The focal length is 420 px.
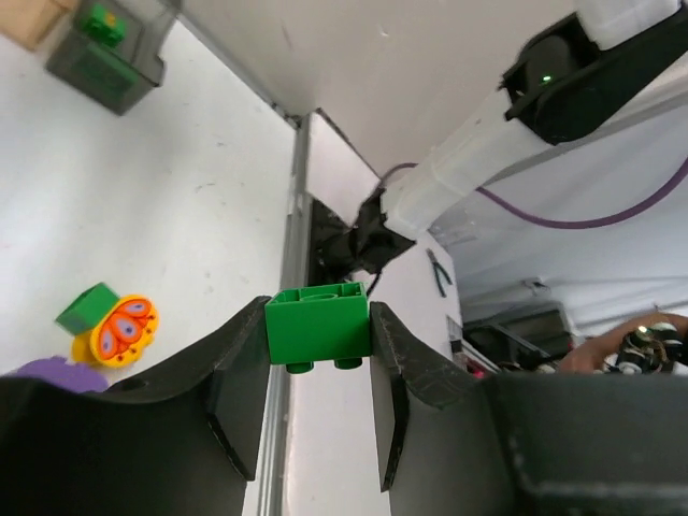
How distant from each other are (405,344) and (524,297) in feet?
9.435

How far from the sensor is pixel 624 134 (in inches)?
33.98

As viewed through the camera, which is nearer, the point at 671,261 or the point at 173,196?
the point at 173,196

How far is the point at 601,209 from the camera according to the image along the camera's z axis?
1.086 meters

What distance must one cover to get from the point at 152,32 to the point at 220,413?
0.519 m

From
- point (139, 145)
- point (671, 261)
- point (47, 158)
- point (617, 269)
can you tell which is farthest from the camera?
point (617, 269)

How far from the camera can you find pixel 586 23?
0.325 meters

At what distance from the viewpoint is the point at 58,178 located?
0.352 meters

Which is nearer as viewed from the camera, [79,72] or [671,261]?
[79,72]

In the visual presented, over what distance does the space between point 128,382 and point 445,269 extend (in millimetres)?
1060

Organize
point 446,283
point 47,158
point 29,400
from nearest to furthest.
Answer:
point 29,400 < point 47,158 < point 446,283

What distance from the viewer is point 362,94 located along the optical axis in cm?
74.5

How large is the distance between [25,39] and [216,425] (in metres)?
0.427

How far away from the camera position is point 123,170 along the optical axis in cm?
40.6

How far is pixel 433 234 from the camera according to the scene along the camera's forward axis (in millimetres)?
1121

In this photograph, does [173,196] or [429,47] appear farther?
[429,47]

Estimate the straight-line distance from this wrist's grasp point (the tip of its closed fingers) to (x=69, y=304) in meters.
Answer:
0.270

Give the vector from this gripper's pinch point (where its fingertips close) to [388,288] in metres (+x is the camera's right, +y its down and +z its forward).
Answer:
(0.103, 0.032, 0.633)

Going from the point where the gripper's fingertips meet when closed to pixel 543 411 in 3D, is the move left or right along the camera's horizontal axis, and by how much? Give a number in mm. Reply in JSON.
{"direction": "right", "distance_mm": 21}

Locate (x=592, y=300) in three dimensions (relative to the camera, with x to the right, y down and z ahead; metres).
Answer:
(1.684, 0.252, 2.742)

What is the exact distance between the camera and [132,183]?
41.0 centimetres

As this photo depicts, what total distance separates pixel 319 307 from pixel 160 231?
0.338 meters

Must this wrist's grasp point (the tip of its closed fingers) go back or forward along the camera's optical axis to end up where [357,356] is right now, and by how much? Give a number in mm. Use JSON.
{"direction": "back", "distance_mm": 19}

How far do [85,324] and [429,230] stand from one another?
918 mm

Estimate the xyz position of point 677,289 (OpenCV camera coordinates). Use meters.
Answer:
(2.146, 0.174, 2.619)

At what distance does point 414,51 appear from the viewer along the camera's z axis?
676mm

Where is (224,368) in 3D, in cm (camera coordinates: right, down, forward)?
(-2.3, 2.2, 8.7)
